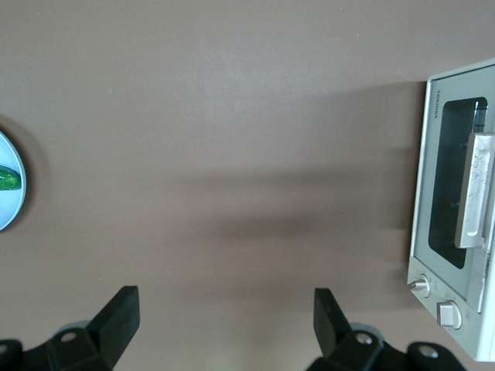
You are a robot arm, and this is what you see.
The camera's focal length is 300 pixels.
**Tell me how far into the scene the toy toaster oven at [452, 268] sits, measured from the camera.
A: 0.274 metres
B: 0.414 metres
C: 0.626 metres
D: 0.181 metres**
B

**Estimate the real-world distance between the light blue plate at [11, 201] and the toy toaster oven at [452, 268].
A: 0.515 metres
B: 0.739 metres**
B

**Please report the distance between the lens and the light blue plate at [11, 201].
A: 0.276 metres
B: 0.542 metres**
B

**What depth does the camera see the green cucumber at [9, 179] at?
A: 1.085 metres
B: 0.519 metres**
B

